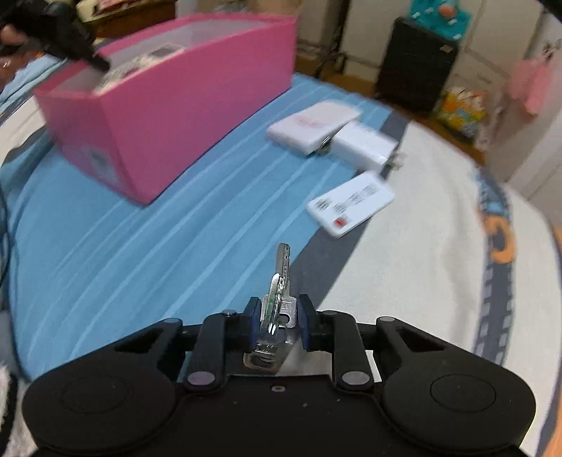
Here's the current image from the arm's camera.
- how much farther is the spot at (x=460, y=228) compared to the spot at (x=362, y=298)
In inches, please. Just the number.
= 1.6
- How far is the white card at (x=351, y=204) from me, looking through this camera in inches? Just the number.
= 8.8
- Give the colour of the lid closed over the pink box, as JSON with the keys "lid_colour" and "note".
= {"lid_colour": null, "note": "The pink box is open at the top, with no lid closed over it."}
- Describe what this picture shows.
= A black gripper is over a striped fabric with a small shiny metal object between its fingers, while a pink container and three small white rectangular items lie further back.
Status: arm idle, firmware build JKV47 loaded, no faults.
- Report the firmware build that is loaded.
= Build JKV47
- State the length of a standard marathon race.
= About 42.2 kilometres
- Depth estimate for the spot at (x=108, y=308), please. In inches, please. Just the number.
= 6.5
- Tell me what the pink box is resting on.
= The pink box is on the blue part of a striped fabric.
